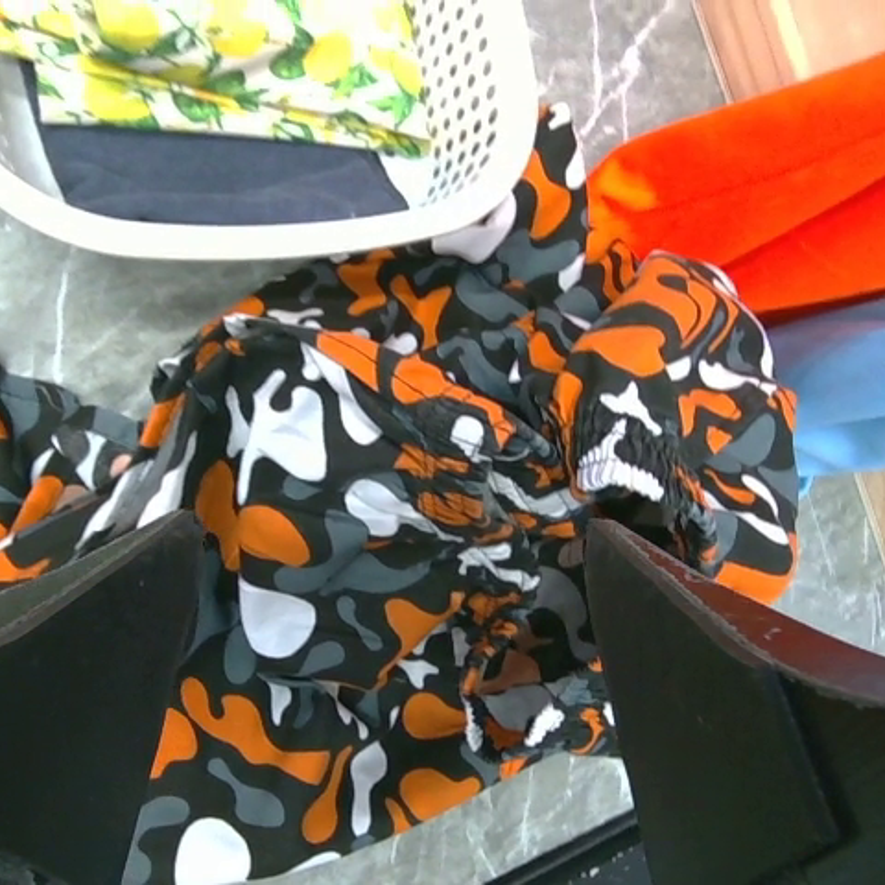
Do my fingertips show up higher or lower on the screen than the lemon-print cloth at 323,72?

lower

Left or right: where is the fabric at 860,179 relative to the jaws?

right

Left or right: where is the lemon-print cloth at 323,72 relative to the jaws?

left

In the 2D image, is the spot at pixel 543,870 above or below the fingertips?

below

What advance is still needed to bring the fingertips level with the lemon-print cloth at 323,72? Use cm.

25.1 centimetres

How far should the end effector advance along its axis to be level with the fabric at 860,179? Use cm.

19.1 centimetres

